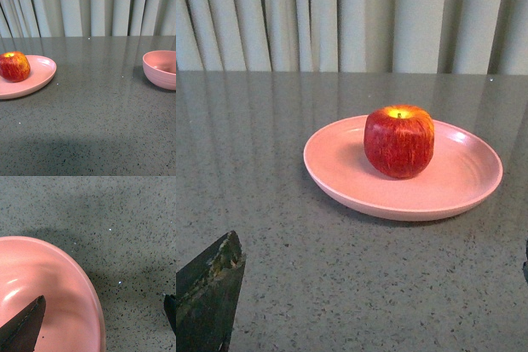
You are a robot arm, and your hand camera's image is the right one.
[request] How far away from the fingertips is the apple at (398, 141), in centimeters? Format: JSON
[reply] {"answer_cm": 21.4}
